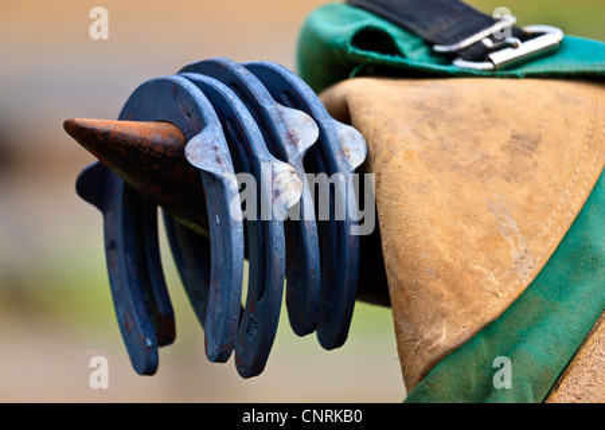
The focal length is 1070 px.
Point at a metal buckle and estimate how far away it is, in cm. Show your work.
Location: (518, 49)
Edges: (456, 66), (563, 34)
Size in pixels = sqrt((563 - 456)^2 + (66 - 34)^2) = 112 px
Actual size ≈ 6.1 cm
Depth = focal length * actual size / size in pixels = 1070 * 6.1 / 112 = 58.3 cm
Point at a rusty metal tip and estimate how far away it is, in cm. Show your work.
Location: (143, 164)
Edges: (66, 120), (205, 203)
Size in pixels = sqrt((205 - 66)^2 + (203 - 120)^2) = 162 px
Actual size ≈ 7.3 cm
Depth = focal length * actual size / size in pixels = 1070 * 7.3 / 162 = 48.2 cm
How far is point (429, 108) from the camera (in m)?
0.521
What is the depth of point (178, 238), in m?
0.585
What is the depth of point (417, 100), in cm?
52.7
